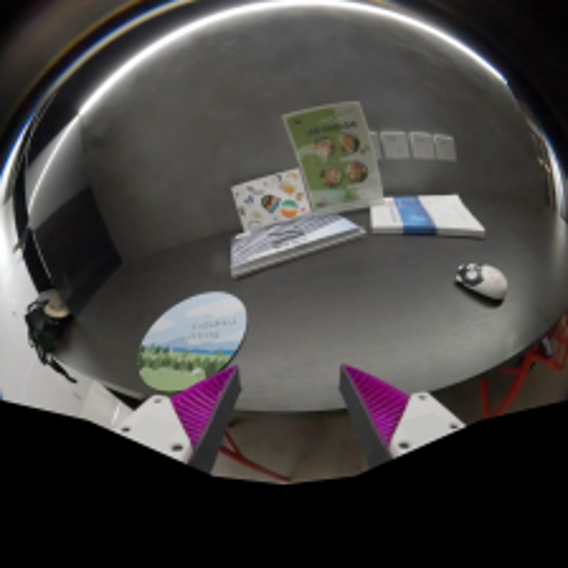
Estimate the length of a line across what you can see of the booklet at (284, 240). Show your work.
Real size ~ 31.0 cm
Edges: (231, 258), (349, 219)
Size in pixels = sqrt((349 - 231)**2 + (258 - 219)**2) = 124 px
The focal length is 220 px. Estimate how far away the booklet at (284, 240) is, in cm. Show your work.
Distance = focal length * real size / size in pixels = 220 * 31.0 / 124 = 55.0 cm
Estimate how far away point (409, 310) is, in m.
0.27
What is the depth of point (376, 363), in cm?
22.0
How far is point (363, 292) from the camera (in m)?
0.32
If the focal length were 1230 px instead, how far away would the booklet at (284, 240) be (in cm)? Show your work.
Distance = focal length * real size / size in pixels = 1230 * 31.0 / 124 = 307.5 cm
